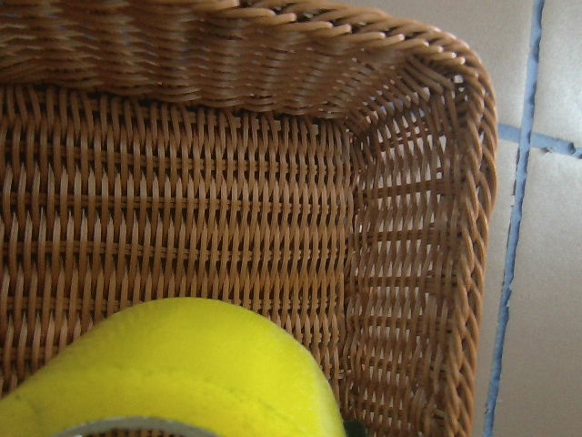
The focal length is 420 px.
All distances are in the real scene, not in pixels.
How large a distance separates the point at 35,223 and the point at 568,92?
0.34 metres

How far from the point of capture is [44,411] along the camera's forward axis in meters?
0.09

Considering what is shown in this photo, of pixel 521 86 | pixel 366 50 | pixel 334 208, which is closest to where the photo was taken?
pixel 366 50

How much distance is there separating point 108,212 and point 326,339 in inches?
5.08

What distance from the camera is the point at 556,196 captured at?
0.30 m

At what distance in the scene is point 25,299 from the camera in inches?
7.15

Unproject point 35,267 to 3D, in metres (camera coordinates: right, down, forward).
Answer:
(-0.111, 0.020, 0.183)

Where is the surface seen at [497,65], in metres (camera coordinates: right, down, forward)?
(0.134, -0.101, 0.274)

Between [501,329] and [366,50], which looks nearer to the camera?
[366,50]

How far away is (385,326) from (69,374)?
15.5cm

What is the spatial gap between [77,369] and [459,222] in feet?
0.53

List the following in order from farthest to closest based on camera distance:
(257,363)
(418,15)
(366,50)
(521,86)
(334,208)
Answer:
(521,86)
(418,15)
(334,208)
(366,50)
(257,363)

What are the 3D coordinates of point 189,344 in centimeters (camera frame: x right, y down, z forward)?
(-2.6, 3.2, 11.0)

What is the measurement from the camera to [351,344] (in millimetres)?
231

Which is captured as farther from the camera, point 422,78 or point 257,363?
point 422,78

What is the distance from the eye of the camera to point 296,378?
11.7 centimetres

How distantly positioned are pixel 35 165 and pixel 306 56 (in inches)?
4.88

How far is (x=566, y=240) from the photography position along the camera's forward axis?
0.30m

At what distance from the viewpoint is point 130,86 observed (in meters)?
0.18

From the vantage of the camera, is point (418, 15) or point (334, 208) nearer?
point (334, 208)

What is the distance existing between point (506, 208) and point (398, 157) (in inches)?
4.48

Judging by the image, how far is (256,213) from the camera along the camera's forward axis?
0.21 meters

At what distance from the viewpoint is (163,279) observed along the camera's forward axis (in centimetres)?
20.2
